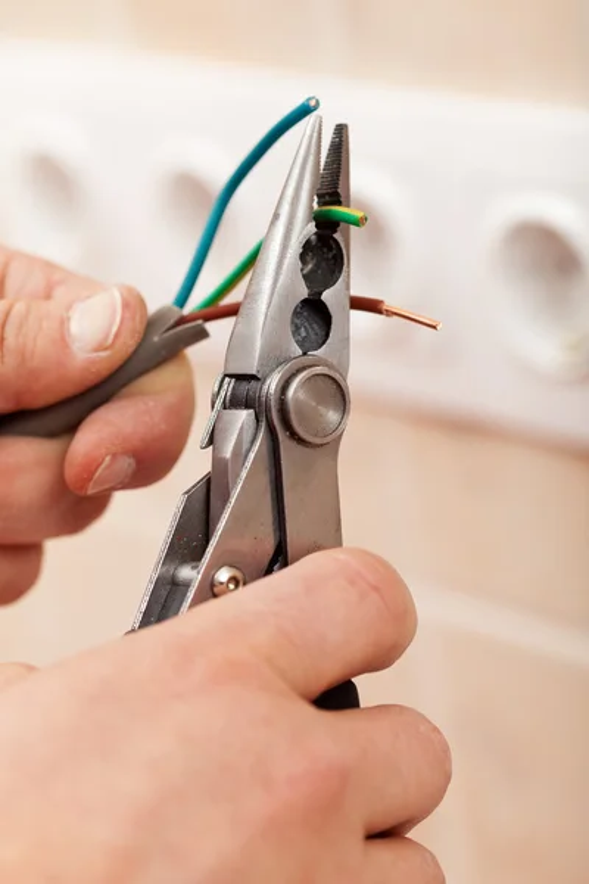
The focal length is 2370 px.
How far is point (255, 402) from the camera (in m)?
0.41
